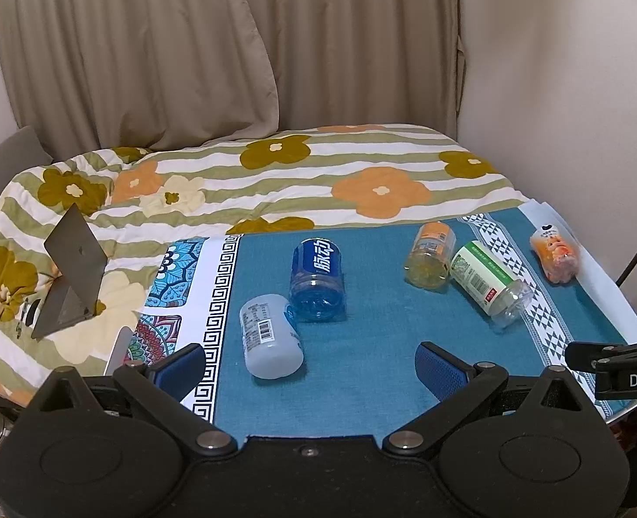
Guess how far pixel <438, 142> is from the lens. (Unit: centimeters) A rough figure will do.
122 cm
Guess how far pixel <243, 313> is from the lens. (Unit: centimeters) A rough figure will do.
35 cm
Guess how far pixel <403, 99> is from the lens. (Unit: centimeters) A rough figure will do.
143 cm
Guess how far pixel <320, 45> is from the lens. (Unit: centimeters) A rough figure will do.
122 cm
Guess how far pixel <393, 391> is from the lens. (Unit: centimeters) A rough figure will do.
32 cm
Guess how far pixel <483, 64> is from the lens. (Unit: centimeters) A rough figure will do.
107 cm
